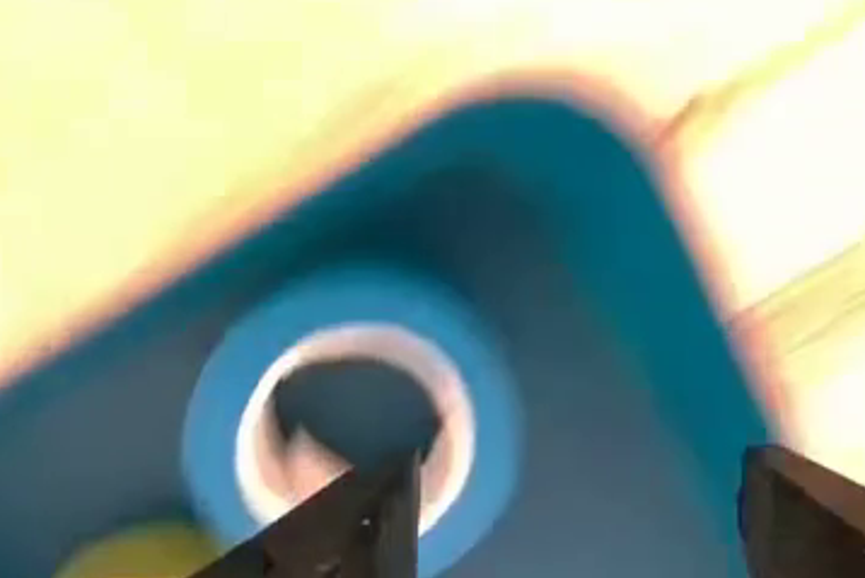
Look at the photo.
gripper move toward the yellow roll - Left by 8.7cm / down by 4.7cm / forward by 4.0cm.
